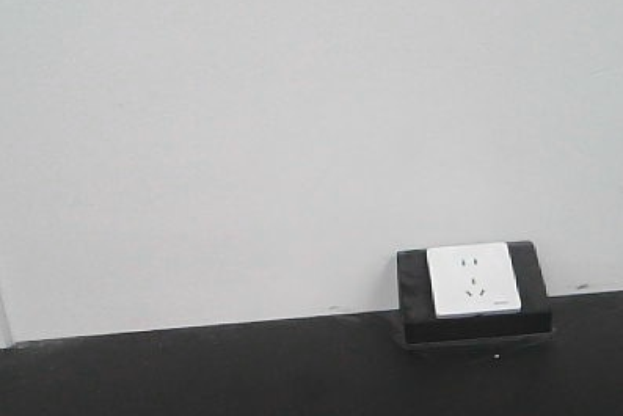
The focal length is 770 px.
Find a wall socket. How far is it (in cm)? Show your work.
Position in the image: (474, 281)
Edges: (431, 283), (513, 275)
Apparent span = √((513 - 431)² + (283 - 275)²) = 82 px
Physical span ≈ 8.5 cm
Depth = focal length · physical span / apparent span = 770 · 8.5 / 82 = 79.8 cm
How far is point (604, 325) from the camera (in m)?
0.770
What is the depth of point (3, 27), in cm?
71.3
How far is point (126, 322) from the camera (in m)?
0.838
